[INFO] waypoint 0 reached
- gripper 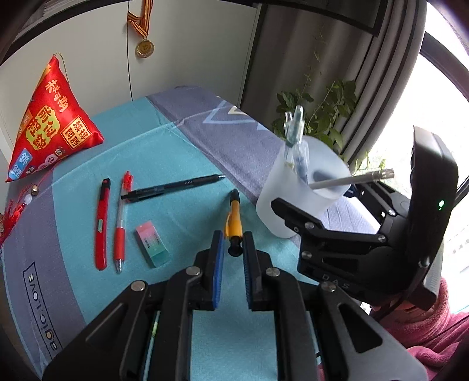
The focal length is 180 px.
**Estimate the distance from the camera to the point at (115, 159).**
0.232 meters

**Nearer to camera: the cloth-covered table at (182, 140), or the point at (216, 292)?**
the point at (216, 292)

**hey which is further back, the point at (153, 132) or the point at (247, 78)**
the point at (247, 78)

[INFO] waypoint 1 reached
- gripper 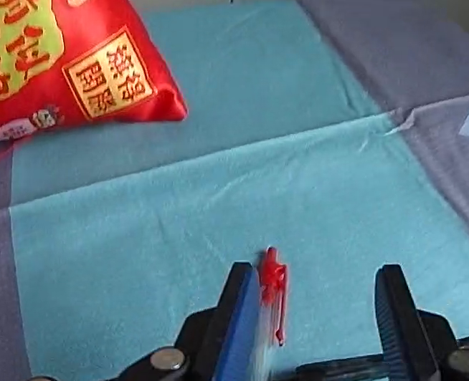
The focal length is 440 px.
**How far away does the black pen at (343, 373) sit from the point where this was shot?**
0.181 meters

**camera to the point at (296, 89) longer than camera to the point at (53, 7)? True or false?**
true

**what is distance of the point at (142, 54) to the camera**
0.248 meters

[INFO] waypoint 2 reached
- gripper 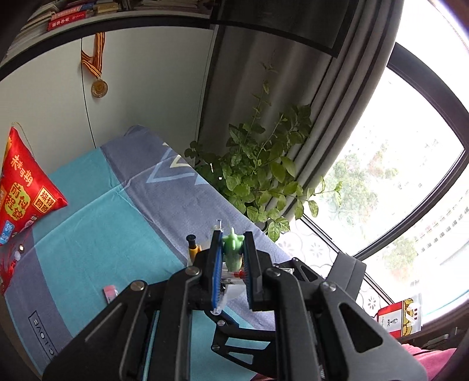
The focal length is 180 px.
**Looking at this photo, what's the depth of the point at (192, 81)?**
0.664 meters

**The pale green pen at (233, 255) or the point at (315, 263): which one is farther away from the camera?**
the point at (315, 263)

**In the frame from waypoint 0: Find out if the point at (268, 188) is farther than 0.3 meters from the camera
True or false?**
false

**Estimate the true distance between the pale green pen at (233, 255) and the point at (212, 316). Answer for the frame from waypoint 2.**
0.092 meters

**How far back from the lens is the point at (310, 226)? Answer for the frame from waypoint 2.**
1.068 meters

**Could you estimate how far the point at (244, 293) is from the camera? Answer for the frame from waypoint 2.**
0.250 meters

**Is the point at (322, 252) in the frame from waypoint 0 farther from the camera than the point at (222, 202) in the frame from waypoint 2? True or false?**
false

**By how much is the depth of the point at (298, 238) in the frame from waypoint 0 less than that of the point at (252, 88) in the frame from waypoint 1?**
0.099 meters

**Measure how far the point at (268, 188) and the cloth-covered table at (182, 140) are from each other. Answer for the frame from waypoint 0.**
0.178 meters

